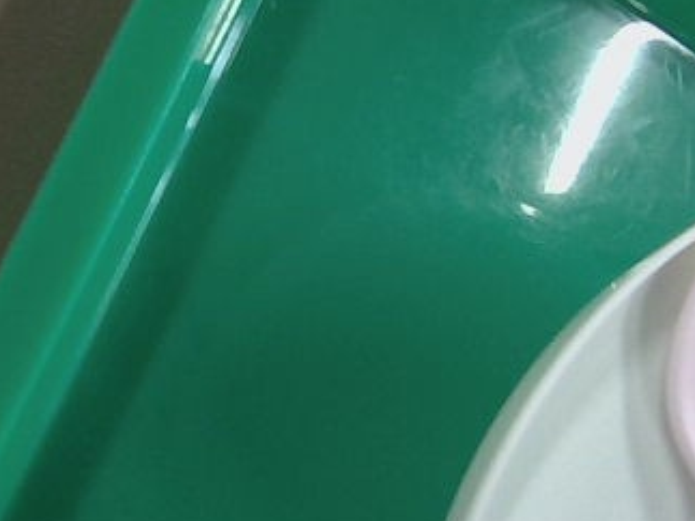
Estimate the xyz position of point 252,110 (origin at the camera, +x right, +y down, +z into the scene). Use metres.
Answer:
(-0.019, -0.030, 0.202)

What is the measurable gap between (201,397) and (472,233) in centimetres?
6.9

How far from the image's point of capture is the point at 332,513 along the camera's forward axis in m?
0.210

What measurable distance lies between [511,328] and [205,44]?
9.7 cm

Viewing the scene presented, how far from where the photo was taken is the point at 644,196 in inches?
9.34

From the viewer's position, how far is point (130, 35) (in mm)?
164

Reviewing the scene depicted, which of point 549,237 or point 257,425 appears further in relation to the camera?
point 549,237

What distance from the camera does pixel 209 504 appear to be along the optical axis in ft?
0.657

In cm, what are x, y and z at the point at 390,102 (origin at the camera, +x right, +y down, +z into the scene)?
(0.9, -3.4, 21.3)

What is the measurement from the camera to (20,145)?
0.187m

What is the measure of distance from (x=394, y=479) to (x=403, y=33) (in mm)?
95

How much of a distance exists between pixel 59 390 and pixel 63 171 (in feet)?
0.156

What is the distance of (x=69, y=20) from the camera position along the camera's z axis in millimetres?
190

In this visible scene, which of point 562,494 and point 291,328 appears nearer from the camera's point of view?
point 562,494

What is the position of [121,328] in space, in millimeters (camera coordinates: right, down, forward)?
(-44, 13, 193)

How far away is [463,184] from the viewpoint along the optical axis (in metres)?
0.220

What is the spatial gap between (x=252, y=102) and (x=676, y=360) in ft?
0.312

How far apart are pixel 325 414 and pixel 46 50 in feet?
0.300

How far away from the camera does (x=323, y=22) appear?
207 mm

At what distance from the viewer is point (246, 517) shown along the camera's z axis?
20.3cm

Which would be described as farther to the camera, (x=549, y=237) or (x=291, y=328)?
(x=549, y=237)

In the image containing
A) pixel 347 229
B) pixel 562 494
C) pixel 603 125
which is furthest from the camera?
pixel 603 125

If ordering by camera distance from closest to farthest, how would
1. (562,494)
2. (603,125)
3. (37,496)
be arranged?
(562,494) < (37,496) < (603,125)
